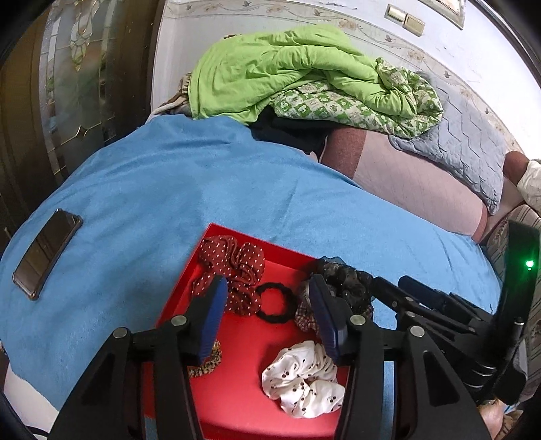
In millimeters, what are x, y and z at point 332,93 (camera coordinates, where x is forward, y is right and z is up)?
(521, 194, 404)

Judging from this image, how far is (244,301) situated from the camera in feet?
0.686

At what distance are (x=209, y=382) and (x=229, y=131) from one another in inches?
21.65

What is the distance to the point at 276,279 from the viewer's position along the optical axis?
0.875ft

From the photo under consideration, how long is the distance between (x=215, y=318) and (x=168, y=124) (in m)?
0.591

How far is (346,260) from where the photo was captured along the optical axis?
1.089ft

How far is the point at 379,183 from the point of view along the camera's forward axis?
0.571m

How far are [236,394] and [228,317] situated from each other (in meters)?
0.088

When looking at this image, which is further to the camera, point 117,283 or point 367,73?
point 367,73

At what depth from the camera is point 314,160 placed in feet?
2.025

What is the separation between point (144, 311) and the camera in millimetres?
186

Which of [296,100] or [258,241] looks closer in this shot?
[258,241]

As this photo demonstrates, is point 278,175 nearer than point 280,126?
Yes

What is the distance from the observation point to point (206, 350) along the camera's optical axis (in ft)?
0.230

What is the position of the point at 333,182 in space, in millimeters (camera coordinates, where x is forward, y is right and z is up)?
(530, 174, 118)

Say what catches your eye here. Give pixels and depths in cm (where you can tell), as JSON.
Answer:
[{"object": "white cherry-print scrunchie", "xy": [304, 379], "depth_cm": 16.0}, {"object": "red dotted scrunchie", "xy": [233, 257], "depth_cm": 23.4}, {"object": "thin black hair tie", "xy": [275, 319]}, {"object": "phone", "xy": [47, 250]}, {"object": "red tray", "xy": [243, 366], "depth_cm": 17.7}]

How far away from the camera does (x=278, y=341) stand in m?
0.207

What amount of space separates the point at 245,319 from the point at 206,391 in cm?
9.4
